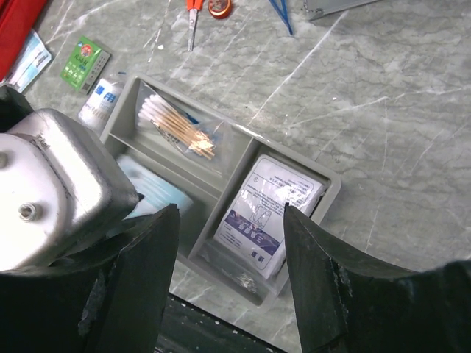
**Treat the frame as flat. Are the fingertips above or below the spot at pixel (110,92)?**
Below

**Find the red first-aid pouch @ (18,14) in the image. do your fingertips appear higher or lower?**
Lower

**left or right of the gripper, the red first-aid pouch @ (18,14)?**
Left

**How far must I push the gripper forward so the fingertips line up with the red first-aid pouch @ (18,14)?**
28.9 cm

